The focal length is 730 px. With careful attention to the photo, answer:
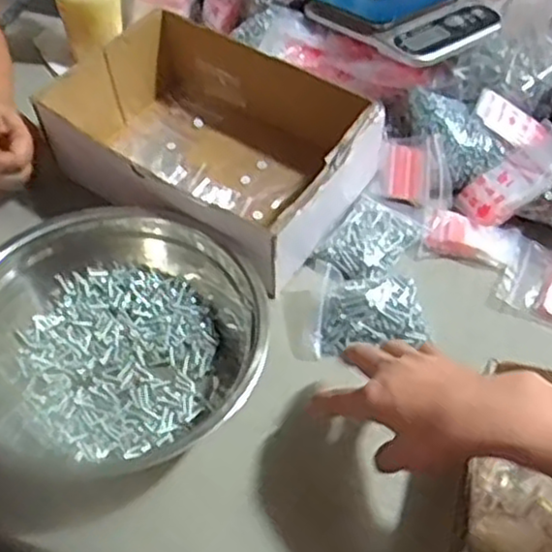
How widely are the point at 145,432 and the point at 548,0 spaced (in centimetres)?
60.0

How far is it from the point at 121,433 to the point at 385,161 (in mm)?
383

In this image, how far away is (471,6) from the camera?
2.547 feet

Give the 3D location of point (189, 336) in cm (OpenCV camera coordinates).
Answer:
(-7.5, 5.2, 65.3)

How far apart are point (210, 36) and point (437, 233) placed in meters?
0.32

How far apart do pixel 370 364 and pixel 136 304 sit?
0.777 feet

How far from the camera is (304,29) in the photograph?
81.5cm

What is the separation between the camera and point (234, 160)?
785mm

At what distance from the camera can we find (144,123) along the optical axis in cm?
83.0

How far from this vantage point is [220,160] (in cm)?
78.4

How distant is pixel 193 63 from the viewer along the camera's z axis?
81.3 cm

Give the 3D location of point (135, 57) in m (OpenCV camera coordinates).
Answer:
(-0.151, -0.236, 0.787)

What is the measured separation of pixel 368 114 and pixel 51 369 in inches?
14.19

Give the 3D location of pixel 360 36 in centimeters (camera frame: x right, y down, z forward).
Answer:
(9.1, -25.6, 76.4)

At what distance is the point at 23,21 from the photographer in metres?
0.94

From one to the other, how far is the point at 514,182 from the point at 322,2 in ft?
0.97

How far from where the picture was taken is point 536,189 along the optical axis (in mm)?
716

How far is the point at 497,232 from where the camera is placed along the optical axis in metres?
0.73
